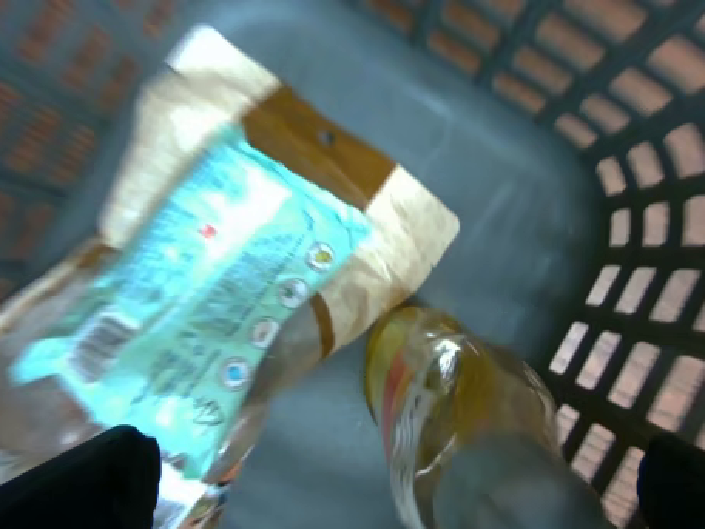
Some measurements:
What is the projected distance from the fingertips to the mint-green packet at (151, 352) along the approach direction? In millimeters, please. Return JSON.
=> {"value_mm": 85}
Sideways move to line up with the yellow bottle, please. In millimeters, please. Return JSON. Use signs: + is right.
=> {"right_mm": 19}
How far is the mint-green packet displaced sideways from the gripper fingers? In millimeters, please. Return JSON. Use signs: + is right.
=> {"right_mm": -89}
i need the depth for the yellow bottle
In millimeters, please. Return JSON.
=> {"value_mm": 93}
In the wrist camera's image, what's the vertical gap between the yellow bottle and the gripper's pointing direction? In millimeters, please. Return JSON. Count up as positive.
=> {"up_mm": -5}
